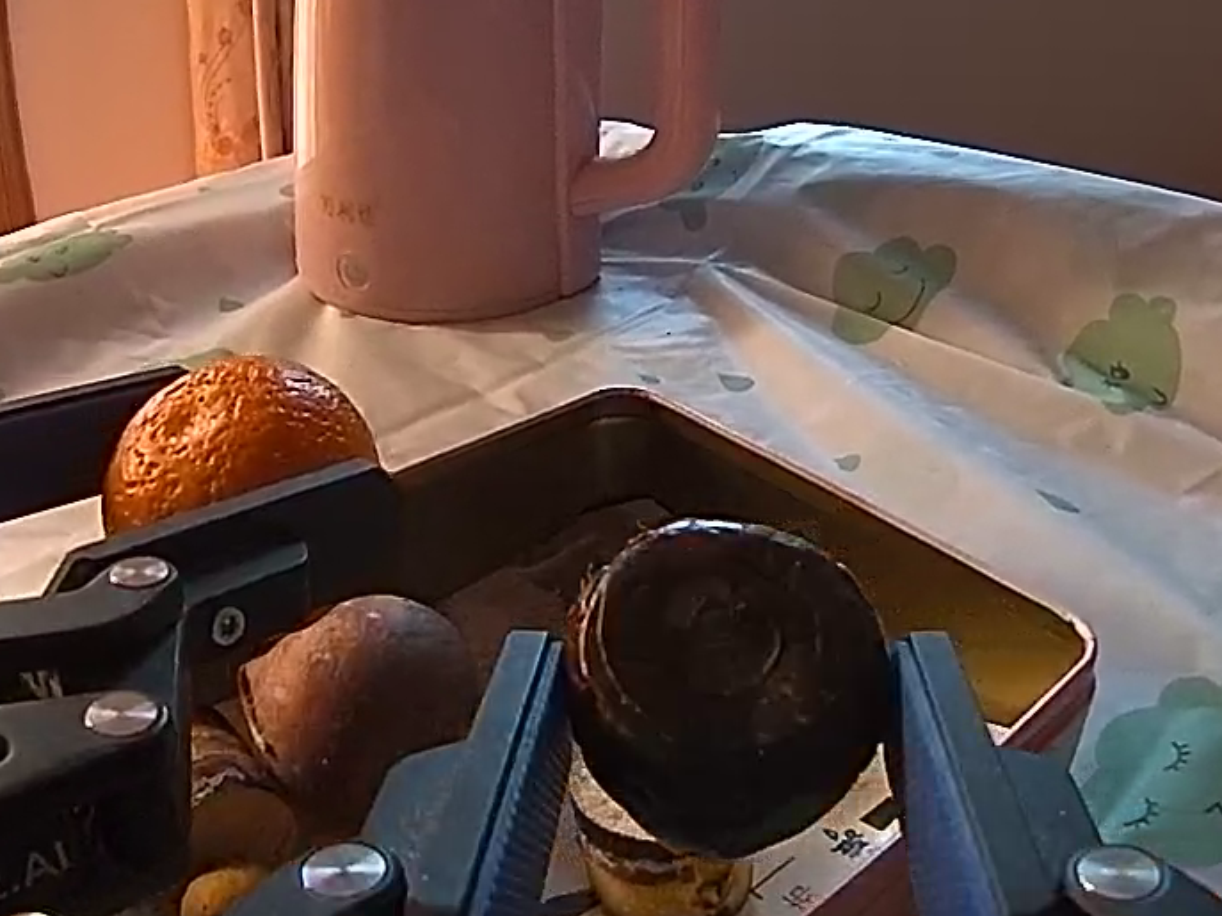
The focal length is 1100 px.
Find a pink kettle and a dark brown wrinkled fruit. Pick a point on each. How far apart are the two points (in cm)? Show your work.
Pink kettle: pixel (454, 185), depth ≈ 42.0 cm
Dark brown wrinkled fruit: pixel (730, 674), depth ≈ 11.1 cm
Offset across the image ≈ 15.1 cm
Depth offset = 42.0 − 11.1 = 30.9 cm
Straight-line distance = √(offset across the image² + depth offset²) = √(15.1² + 30.9²) = 34.4 cm
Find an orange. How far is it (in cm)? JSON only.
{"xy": [237, 425], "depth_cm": 14.8}
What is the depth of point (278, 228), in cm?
48.7
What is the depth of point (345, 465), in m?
0.147
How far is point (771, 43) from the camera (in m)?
1.360
